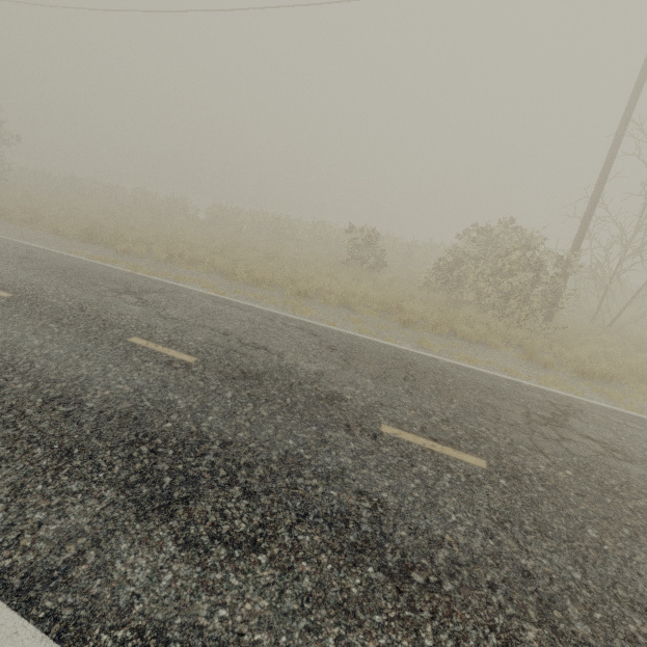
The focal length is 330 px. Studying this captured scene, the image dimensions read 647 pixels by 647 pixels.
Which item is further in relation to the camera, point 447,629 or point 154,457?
point 154,457

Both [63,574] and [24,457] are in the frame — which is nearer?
[63,574]

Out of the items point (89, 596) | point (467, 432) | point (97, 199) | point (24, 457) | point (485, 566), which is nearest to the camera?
point (89, 596)

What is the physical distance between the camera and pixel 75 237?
1480cm

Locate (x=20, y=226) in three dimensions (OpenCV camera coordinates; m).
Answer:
(-13.61, -4.34, 15.05)

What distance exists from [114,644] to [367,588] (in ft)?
6.51

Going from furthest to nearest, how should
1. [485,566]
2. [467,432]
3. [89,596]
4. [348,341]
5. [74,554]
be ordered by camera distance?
1. [348,341]
2. [467,432]
3. [485,566]
4. [74,554]
5. [89,596]

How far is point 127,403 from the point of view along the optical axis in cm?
475

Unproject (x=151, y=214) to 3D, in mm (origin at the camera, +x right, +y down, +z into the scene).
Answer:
(-12053, -7643, 23345)

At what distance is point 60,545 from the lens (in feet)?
9.84

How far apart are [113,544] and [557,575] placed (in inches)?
168

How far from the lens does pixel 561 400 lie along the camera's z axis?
6.93 m

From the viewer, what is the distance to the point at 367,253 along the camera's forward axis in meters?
16.8

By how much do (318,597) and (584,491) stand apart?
3.85 metres

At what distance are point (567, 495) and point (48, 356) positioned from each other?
7973 mm

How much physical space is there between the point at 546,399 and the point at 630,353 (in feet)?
21.9

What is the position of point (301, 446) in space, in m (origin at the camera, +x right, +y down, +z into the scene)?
(-0.29, 1.64, 4.46)

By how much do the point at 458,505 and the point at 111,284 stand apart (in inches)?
383

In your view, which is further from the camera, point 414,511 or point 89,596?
point 414,511

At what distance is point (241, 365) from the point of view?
6157 millimetres

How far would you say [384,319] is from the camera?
1070 centimetres

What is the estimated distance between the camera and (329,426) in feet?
16.1
